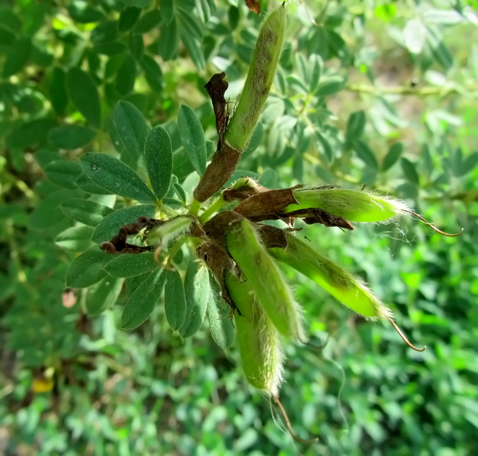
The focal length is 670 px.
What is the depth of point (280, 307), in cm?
10.3
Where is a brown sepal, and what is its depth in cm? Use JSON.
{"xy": [320, 218], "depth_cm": 11.4}
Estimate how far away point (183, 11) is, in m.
0.158
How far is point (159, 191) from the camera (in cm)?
12.3
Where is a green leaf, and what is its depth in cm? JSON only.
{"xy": [195, 298], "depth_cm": 12.3}
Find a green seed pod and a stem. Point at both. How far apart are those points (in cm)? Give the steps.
Green seed pod: at (257, 80), depth: about 11.2 cm
Stem: at (212, 210), depth: about 12.0 cm
Offset across the image: about 2.3 cm
Depth offset = 12.0 - 11.2 = 0.8 cm
Distance = sqrt(offset across the image^2 + depth offset^2) = sqrt(2.3^2 + 0.8^2) = 2.4 cm
